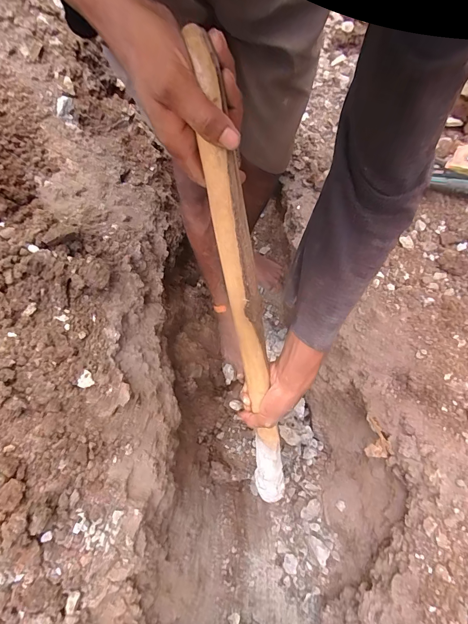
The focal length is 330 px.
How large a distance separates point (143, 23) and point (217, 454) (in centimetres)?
69.3

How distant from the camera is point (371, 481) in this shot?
629 mm

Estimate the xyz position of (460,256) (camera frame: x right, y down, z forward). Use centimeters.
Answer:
(41.7, -10.2, 61.7)

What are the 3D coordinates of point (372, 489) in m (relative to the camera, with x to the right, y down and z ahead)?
(0.260, 0.332, 0.627)

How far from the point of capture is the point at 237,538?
73.2 cm

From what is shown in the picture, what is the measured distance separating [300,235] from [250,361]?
1.283ft

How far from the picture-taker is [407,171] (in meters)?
0.296

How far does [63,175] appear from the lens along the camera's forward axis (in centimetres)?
65.7

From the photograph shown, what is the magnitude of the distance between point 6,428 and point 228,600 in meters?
0.569

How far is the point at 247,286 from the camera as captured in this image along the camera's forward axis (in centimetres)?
35.1

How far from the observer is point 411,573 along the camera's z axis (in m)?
0.495

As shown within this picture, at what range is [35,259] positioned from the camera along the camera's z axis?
528 millimetres

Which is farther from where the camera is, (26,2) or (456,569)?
(26,2)

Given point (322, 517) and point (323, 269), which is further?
point (322, 517)

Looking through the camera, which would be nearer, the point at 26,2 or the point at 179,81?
the point at 179,81

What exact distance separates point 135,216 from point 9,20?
1.375 feet

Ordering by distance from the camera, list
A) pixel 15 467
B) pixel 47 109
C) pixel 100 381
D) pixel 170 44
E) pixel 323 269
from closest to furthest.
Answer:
pixel 170 44 < pixel 323 269 < pixel 15 467 < pixel 100 381 < pixel 47 109

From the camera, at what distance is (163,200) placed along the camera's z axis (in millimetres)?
814

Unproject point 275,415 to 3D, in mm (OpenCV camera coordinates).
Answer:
(59, 145, 471)

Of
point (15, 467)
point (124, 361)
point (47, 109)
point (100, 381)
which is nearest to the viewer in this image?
point (15, 467)

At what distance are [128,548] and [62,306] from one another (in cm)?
37.6

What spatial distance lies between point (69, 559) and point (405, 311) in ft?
2.079

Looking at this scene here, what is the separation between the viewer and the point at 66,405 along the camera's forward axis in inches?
20.04
